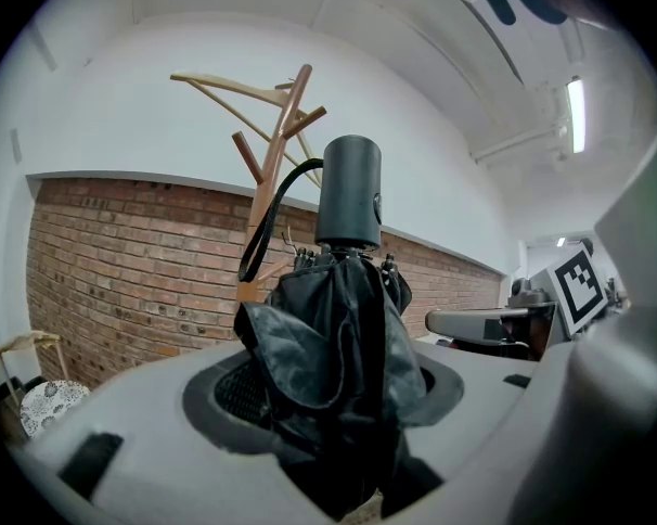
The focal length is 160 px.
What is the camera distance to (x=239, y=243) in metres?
0.62

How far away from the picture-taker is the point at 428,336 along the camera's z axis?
1084mm

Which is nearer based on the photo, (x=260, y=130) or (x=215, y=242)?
(x=260, y=130)

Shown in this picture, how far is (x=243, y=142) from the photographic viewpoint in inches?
7.50

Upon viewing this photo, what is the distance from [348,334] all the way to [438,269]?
139.6 cm

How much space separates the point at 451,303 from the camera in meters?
1.28

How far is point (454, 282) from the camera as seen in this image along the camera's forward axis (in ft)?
4.25

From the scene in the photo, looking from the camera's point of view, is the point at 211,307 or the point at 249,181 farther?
the point at 211,307

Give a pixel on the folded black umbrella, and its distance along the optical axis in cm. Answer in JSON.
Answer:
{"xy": [340, 336], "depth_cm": 8.0}

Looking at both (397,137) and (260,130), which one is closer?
(260,130)

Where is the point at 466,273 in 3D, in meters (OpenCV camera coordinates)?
(1.433, 0.129, 1.412)

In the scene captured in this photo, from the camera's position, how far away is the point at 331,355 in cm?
7.9

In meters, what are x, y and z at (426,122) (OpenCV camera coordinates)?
(0.873, -1.229, 1.035)

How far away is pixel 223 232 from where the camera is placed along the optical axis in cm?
59.9

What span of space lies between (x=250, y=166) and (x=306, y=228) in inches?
20.62

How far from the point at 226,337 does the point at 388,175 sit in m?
1.12

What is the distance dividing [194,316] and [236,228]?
412mm

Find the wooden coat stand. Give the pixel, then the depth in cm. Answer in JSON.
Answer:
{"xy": [272, 186], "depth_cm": 25.6}

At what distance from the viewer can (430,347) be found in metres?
0.08
